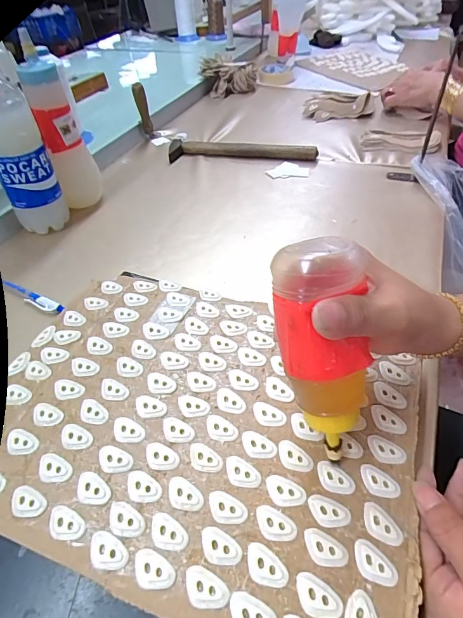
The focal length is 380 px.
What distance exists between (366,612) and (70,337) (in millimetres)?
290

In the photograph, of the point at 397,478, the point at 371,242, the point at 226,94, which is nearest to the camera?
the point at 397,478

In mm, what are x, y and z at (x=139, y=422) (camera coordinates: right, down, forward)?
(-68, 84, 282)

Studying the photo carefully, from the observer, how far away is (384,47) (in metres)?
1.110

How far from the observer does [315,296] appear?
192 millimetres

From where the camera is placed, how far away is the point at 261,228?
49.8 centimetres

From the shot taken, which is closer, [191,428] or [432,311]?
[432,311]

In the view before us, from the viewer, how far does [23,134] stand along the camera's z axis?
0.429m

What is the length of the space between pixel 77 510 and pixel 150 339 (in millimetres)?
142

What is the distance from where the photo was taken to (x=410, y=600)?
0.675ft

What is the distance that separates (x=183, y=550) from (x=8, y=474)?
131mm

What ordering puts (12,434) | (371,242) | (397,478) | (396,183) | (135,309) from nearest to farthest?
(397,478) → (12,434) → (135,309) → (371,242) → (396,183)

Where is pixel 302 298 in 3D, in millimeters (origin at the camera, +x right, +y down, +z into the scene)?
(36, -5, 192)

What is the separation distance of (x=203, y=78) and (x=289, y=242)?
23.88 inches

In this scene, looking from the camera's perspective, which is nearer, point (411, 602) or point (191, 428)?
point (411, 602)

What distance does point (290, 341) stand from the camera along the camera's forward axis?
0.206 meters

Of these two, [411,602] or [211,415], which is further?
[211,415]

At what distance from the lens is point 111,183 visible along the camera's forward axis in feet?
1.935

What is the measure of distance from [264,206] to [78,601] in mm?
470

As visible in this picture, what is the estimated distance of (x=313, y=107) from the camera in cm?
77.0

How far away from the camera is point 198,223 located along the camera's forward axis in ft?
1.684

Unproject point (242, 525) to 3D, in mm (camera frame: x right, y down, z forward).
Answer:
(7, 132, 233)

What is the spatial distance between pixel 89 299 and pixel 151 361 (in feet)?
0.343
